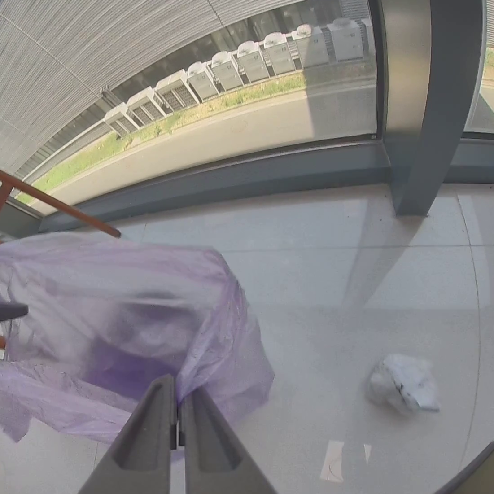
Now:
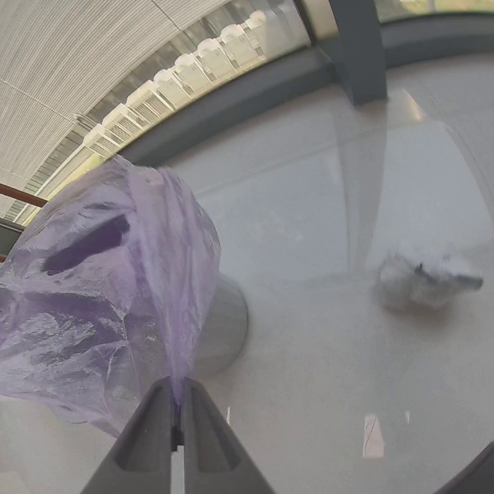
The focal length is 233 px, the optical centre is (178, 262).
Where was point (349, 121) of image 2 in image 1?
[384, 227]
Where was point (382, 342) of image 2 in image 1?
[355, 419]
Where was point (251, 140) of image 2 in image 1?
[294, 215]
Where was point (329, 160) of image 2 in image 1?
[357, 261]
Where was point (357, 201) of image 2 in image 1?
[370, 307]
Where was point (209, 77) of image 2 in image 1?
[269, 137]
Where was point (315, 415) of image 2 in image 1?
[295, 459]
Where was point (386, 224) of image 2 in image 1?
[386, 333]
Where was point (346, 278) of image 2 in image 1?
[343, 367]
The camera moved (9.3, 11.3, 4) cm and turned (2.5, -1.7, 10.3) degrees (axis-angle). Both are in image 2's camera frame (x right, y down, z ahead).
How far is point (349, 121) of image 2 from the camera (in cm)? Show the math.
Same point in image 1: (384, 227)
Lens distortion: too large to triangulate
Depth ≈ 28.9 cm
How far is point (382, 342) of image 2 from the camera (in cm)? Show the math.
Same point in image 1: (355, 419)
Lens distortion: too large to triangulate
Depth ≈ 21.1 cm
